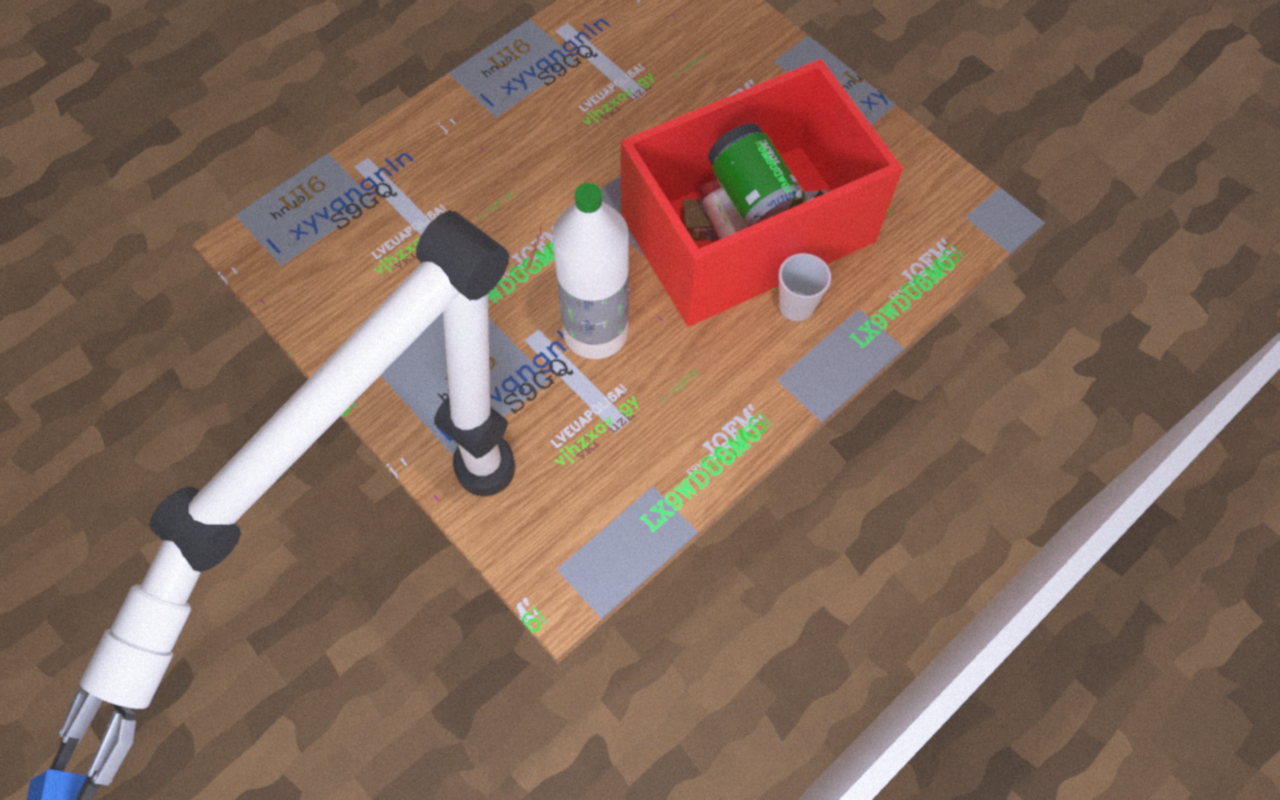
(1) How far do you reckon the cup @ x=803, y=282 is from the jar @ x=754, y=174? Reply in plain English.
Solution: Around 0.18 metres.
(2) I want to know how far pixel x=935, y=333 is from the camera. Reply in plain English.
Solution: That's 2.19 metres.
(3) What is the depth value of the jar @ x=754, y=174? Reply in plain English.
Solution: Around 1.39 metres.
(4) In terms of distance from the camera, does the bottle @ x=592, y=274 exceed the cup @ x=803, y=282?
Solution: No
